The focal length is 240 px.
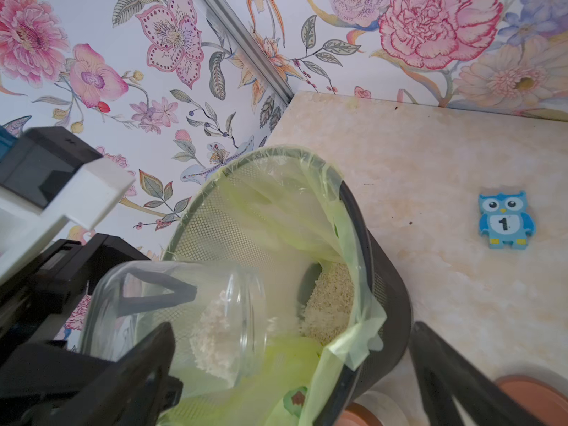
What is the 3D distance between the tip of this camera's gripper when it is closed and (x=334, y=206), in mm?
95

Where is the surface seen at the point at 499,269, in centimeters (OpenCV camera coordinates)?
(27.7, 6.8, 29.9)

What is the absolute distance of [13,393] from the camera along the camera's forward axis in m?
0.096

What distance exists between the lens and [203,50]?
56.5cm

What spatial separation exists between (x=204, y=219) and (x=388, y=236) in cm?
29.3

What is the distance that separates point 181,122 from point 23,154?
0.551m

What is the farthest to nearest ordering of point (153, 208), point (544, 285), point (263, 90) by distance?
point (263, 90) > point (153, 208) > point (544, 285)

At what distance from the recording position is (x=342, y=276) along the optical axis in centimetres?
38.2

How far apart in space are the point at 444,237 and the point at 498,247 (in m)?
0.060

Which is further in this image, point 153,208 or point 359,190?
point 153,208

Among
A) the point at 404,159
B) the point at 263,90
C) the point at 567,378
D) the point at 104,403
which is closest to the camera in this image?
the point at 104,403

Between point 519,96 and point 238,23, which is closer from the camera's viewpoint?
point 519,96

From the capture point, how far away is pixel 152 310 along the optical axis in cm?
15.0

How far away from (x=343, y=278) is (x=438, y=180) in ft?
0.698

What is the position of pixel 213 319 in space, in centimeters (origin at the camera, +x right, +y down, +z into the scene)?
(-4.6, 6.4, 15.9)

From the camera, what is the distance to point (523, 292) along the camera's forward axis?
0.918ft

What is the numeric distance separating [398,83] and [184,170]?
0.543 m

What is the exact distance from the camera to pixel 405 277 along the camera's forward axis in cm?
36.0

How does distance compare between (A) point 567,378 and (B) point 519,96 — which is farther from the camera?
(B) point 519,96

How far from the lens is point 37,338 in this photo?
134 millimetres

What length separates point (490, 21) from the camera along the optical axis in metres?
0.261

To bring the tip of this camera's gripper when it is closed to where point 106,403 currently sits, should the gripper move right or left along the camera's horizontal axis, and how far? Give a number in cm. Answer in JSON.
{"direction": "left", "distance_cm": 5.0}

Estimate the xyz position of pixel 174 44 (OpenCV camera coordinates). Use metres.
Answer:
(-0.244, -0.352, 0.528)

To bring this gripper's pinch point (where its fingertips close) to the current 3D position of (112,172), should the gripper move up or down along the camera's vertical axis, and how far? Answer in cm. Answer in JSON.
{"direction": "up", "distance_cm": 6.7}

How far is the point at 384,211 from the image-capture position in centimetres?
41.3

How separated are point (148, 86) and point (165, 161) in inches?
6.36

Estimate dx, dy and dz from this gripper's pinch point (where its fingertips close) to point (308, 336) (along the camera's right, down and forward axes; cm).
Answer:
(3.5, 13.1, 27.8)
